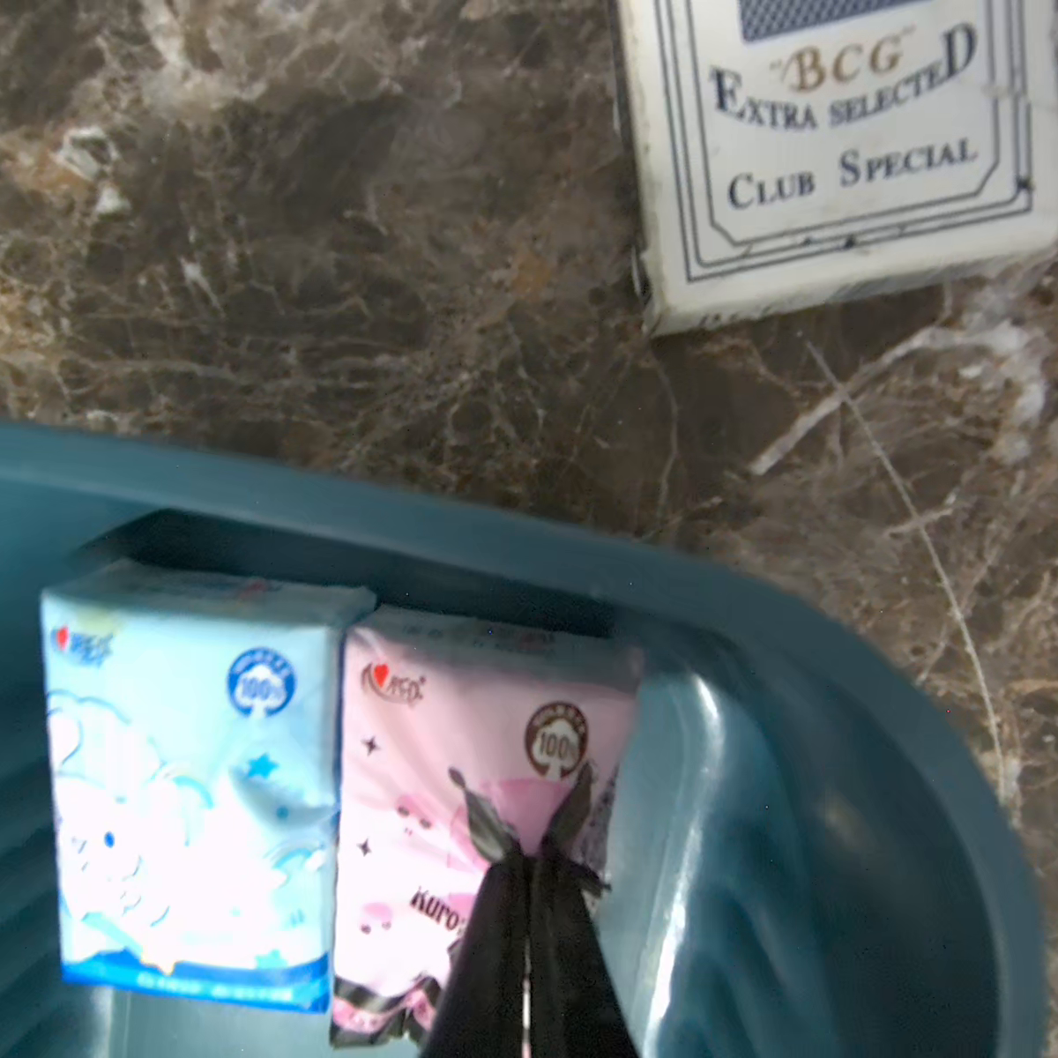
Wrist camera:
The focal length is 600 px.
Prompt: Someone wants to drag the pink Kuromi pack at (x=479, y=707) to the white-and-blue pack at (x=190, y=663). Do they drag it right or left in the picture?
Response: left

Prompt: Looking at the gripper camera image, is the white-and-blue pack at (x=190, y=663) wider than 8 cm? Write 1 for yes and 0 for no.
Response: 0

